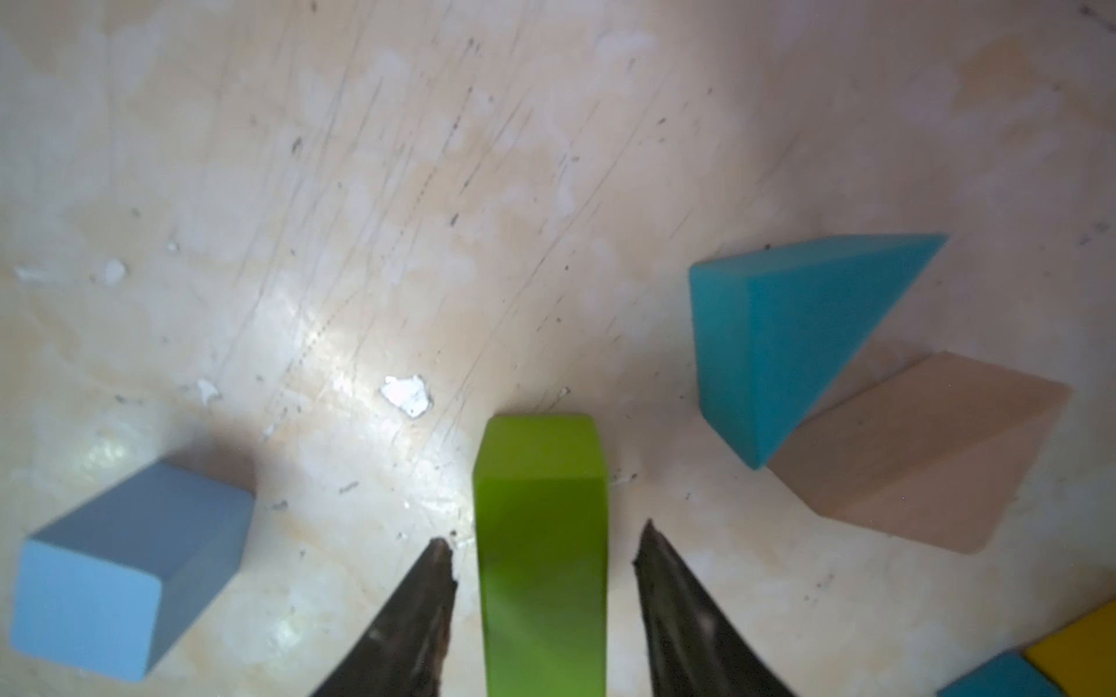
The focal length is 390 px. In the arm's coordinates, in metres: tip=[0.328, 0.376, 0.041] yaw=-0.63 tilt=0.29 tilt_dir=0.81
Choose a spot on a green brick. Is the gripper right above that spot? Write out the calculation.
Green brick: at (541, 543)
Going straight down, the gripper lands at: (547, 557)
Gap right in the picture ≈ -0.001 m
Gap up in the picture ≈ 0.009 m
Picture right, in the arm's axes = (cos(yaw), sin(yaw)) = (cos(-0.63), sin(-0.63)) = (0.808, -0.589)
Picture up, in the arm's axes = (-sin(yaw), cos(yaw)) = (0.589, 0.808)
Move = gap right × picture right + gap up × picture up = -0.001 × (0.808, -0.589) + 0.009 × (0.589, 0.808) = (0.004, 0.008) m
Goal = tip + move = (0.328, 0.376) + (0.004, 0.008) = (0.332, 0.384) m
Distance to move = √(0.004² + 0.008²) = 0.009 m
Lined up (within 0.02 m)? 0.009 < 0.02, so yes
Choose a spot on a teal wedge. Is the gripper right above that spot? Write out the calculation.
Teal wedge: at (778, 337)
Going straight down, the gripper lands at: (547, 557)
Gap right in the picture ≈ 0.049 m
Gap up in the picture ≈ 0.052 m
Picture right, in the arm's axes = (cos(yaw), sin(yaw)) = (cos(-0.63), sin(-0.63)) = (0.808, -0.589)
Picture up, in the arm's axes = (-sin(yaw), cos(yaw)) = (0.589, 0.808)
Move = gap right × picture right + gap up × picture up = 0.049 × (0.808, -0.589) + 0.052 × (0.589, 0.808) = (0.070, 0.013) m
Goal = tip + move = (0.328, 0.376) + (0.070, 0.013) = (0.398, 0.389) m
Distance to move = √(0.070² + 0.013²) = 0.071 m
Lined up (within 0.02 m)? 0.071 ≥ 0.02, so no
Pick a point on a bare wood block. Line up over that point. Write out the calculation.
Bare wood block: at (923, 459)
Going straight down, the gripper lands at: (547, 557)
Gap right in the picture ≈ 0.087 m
Gap up in the picture ≈ 0.025 m
Picture right, in the arm's axes = (cos(yaw), sin(yaw)) = (cos(-0.63), sin(-0.63)) = (0.808, -0.589)
Picture up, in the arm's axes = (-sin(yaw), cos(yaw)) = (0.589, 0.808)
Move = gap right × picture right + gap up × picture up = 0.087 × (0.808, -0.589) + 0.025 × (0.589, 0.808) = (0.085, -0.031) m
Goal = tip + move = (0.328, 0.376) + (0.085, -0.031) = (0.413, 0.345) m
Distance to move = √(0.085² + (-0.031)²) = 0.090 m
Already lined up (within 0.02 m)? 0.090 ≥ 0.02, so no
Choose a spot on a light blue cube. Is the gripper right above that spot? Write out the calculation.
Light blue cube: at (113, 574)
Going straight down, the gripper lands at: (547, 557)
Gap right in the picture ≈ -0.097 m
Gap up in the picture ≈ 0.002 m
Picture right, in the arm's axes = (cos(yaw), sin(yaw)) = (cos(-0.63), sin(-0.63)) = (0.808, -0.589)
Picture up, in the arm's axes = (-sin(yaw), cos(yaw)) = (0.589, 0.808)
Move = gap right × picture right + gap up × picture up = -0.097 × (0.808, -0.589) + 0.002 × (0.589, 0.808) = (-0.077, 0.059) m
Goal = tip + move = (0.328, 0.376) + (-0.077, 0.059) = (0.251, 0.435) m
Distance to move = √((-0.077)² + 0.059²) = 0.097 m
Lined up (within 0.02 m)? 0.097 ≥ 0.02, so no
